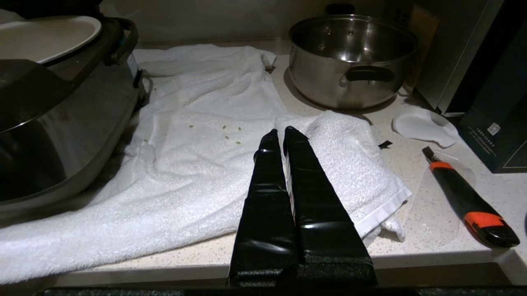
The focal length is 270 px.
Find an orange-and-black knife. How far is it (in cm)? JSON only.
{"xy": [469, 200], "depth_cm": 35.9}
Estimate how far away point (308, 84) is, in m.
0.531
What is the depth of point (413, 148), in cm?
46.4
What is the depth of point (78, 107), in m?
0.325
